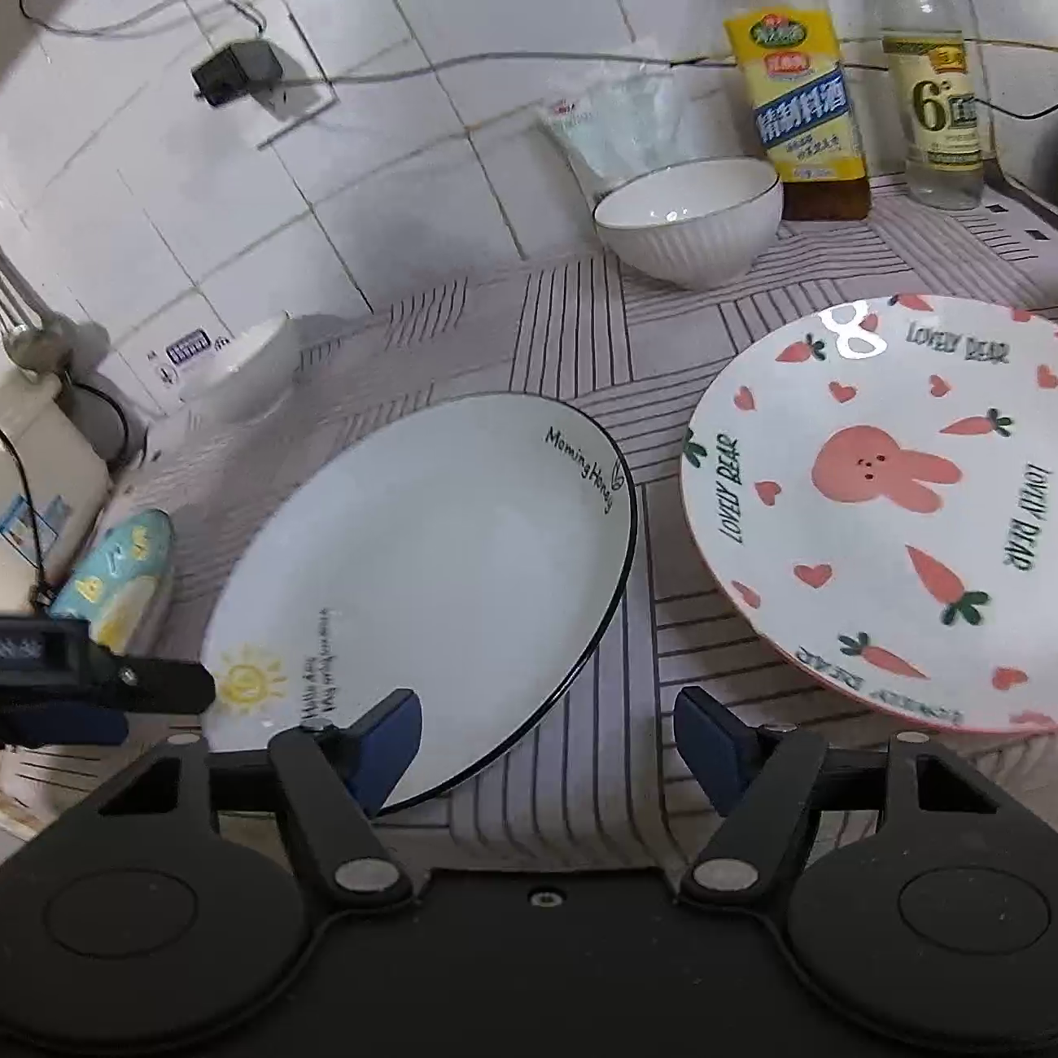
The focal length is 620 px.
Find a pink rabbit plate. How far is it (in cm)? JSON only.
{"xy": [949, 504], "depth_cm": 17.4}
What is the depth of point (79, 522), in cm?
48.9
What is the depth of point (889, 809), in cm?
6.3
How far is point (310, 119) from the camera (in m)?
0.363
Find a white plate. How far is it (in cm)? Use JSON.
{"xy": [456, 560], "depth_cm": 25.2}
